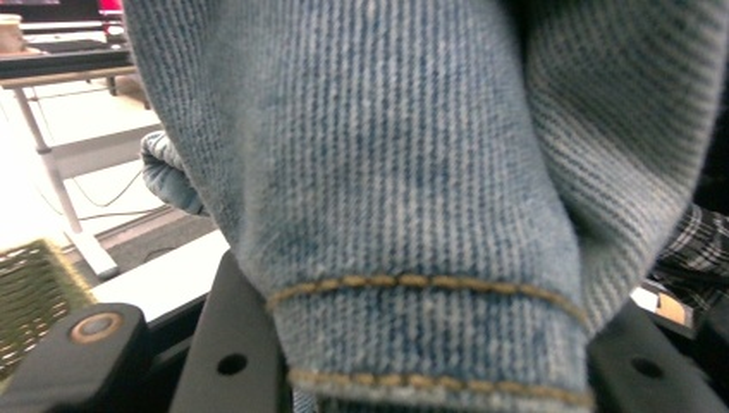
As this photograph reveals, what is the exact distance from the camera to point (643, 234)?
57 mm

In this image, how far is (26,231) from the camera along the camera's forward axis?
4.985ft

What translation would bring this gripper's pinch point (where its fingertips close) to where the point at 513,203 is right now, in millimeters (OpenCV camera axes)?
(10, -7, -60)

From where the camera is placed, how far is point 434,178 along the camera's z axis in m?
0.051

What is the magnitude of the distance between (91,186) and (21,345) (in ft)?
6.181

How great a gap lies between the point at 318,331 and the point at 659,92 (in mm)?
60

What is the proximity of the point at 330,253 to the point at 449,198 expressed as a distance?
18 millimetres

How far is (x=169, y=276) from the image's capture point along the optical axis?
45.8 centimetres

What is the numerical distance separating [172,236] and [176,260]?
1.246 m

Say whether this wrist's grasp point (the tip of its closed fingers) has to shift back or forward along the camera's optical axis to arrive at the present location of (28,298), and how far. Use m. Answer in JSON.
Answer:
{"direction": "forward", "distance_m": 0.217}

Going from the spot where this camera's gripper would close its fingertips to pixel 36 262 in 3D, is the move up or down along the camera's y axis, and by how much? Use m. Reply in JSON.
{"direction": "down", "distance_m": 0.043}

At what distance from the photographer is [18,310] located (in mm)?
327

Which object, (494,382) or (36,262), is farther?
(36,262)

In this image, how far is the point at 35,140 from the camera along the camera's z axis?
1.272 m

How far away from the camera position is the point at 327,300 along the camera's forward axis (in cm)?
5.3

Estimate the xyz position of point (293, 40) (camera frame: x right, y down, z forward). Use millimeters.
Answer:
(-10, -24, 53)

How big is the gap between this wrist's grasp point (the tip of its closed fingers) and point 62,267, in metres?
0.345

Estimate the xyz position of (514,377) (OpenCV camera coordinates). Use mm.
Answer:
(20, 22, 48)

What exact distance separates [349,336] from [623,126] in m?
0.052

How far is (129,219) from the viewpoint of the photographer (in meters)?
1.654

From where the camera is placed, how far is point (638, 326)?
6.5 centimetres

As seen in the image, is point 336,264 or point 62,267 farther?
point 62,267

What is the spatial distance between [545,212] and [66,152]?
1742 millimetres

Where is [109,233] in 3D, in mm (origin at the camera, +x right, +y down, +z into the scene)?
(-1071, 116, 1560)
